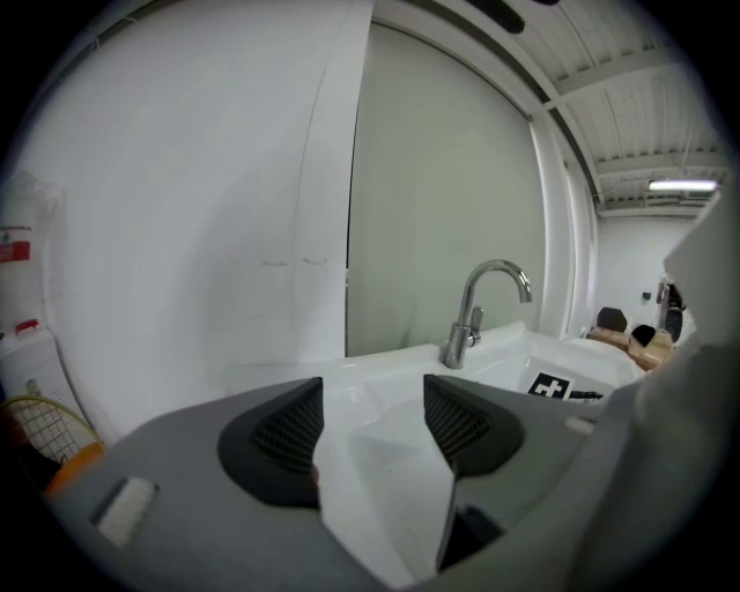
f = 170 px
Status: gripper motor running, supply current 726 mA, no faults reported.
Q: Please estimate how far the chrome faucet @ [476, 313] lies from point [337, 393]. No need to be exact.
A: Approx. 15 inches
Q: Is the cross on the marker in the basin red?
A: No, the cross is white.
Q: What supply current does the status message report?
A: The reported supply current is 726 mA.
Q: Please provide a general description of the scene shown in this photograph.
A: The photograph is a wide-angle view past the two dark, ridged fingers of a gripper towards a white basin with a metal tap. A white wall and a pale greenish panel stand behind the basin. A white ceiling with a bright light fixture is visible on the right, and part of a strung racket appears at the lower left.
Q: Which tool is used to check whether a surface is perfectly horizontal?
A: A spirit level.
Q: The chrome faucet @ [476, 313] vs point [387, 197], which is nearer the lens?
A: The chrome faucet @ [476, 313]
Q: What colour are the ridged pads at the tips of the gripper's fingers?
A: The ridged pads are black.
